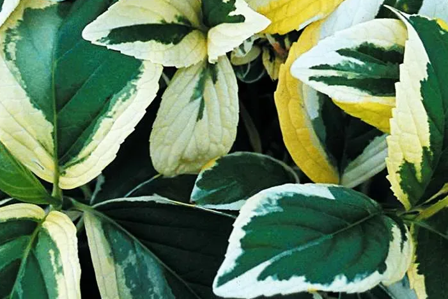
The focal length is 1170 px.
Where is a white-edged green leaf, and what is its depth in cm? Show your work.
Position in the image: (60, 95)
Endpoints: (13, 13), (106, 164)
Apparent size = sqrt((106 - 13)**2 + (164 - 13)**2) = 177 px
True size ~ 8.0 cm
Depth = focal length * true size / apparent size = 1170 * 8.0 / 177 = 52.9 cm
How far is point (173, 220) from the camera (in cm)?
53.6
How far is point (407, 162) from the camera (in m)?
0.495
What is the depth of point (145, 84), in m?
0.516
